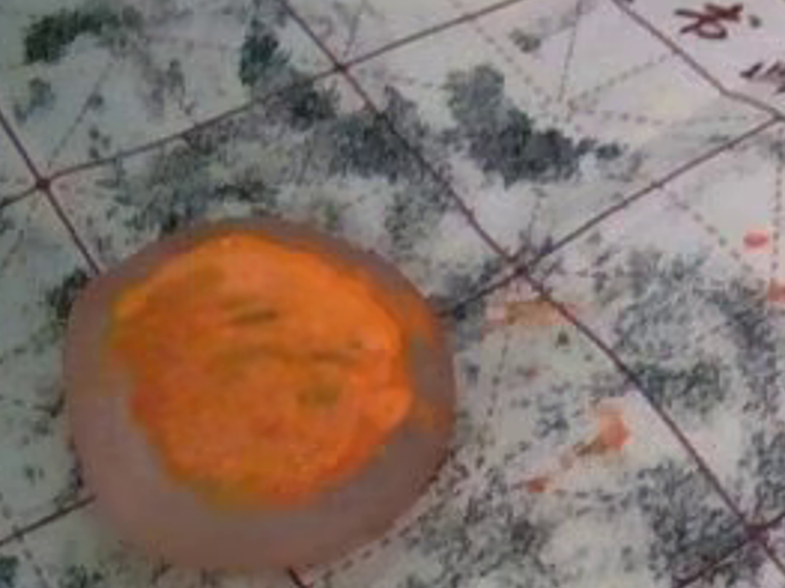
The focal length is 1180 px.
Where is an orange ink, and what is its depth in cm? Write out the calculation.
Position in the image: (261, 350)
Edge pixels: (144, 430), (393, 296)
Size in pixels = sqrt((393 - 144)^2 + (430 - 296)^2) = 283 px
Real size: about 7.0 cm
Depth = focal length * real size / size in pixels = 1180 * 7.0 / 283 = 29.2 cm
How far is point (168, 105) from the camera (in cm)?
35.7
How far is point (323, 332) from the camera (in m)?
0.297
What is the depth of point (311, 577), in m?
0.275
